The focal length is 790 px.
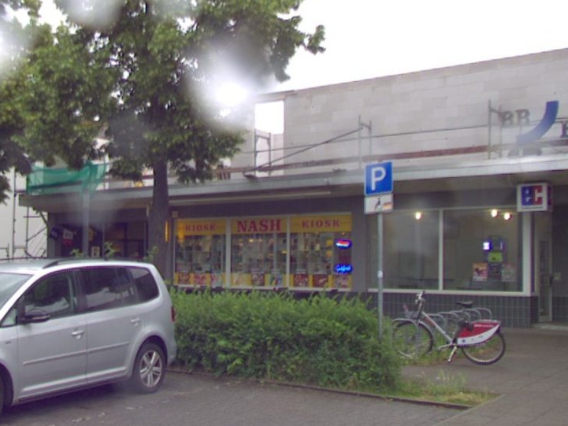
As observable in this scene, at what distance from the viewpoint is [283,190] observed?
2162cm

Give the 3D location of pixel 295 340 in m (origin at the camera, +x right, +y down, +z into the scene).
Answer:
(0.13, 1.64, 10.58)

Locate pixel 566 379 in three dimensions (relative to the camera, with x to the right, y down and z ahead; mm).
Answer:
(3813, 2257, 11797)

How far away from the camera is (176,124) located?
16.1 meters

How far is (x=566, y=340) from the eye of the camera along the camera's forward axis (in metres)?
17.2

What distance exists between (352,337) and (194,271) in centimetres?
1458

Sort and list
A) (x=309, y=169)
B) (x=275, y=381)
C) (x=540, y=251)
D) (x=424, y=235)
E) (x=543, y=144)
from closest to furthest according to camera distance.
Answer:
(x=275, y=381) → (x=543, y=144) → (x=540, y=251) → (x=309, y=169) → (x=424, y=235)

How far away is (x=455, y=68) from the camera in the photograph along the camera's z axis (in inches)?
813

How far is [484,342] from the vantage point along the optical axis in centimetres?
1290

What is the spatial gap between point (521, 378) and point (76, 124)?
10529mm

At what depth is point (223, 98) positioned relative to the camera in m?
15.7

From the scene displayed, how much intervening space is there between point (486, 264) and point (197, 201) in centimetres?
790

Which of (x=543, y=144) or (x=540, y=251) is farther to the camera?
(x=540, y=251)

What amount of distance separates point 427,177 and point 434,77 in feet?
9.19

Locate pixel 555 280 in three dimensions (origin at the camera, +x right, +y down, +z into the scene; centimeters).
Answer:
(649, 165, 2101)

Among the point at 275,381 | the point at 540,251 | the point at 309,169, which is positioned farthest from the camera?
the point at 309,169

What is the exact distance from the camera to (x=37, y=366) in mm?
7699

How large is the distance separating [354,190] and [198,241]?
584cm

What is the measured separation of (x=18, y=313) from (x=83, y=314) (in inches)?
33.3

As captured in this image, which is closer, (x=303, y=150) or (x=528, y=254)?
(x=528, y=254)

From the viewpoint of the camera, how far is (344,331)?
1036 centimetres

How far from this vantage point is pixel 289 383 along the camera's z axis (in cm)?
1030
